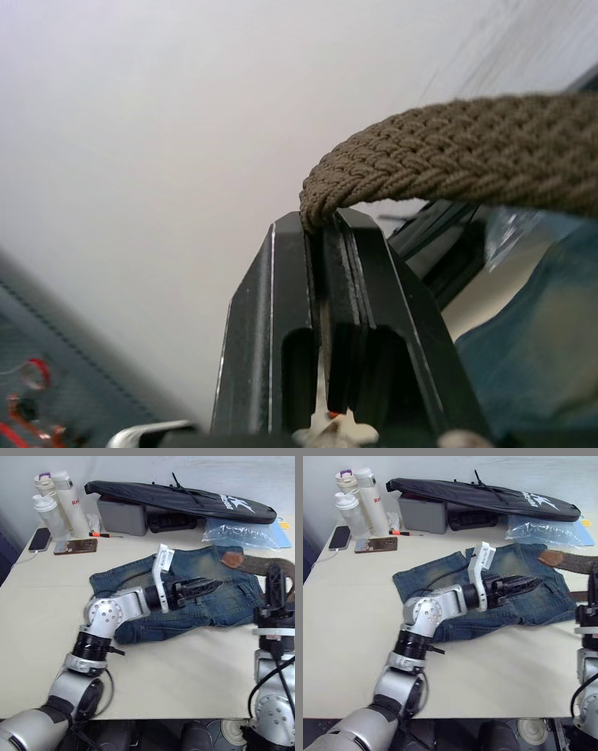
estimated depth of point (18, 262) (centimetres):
91
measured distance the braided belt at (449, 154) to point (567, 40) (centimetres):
70
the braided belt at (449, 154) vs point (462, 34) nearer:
braided belt at (449, 154)
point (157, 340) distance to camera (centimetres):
89
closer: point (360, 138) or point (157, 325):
point (360, 138)
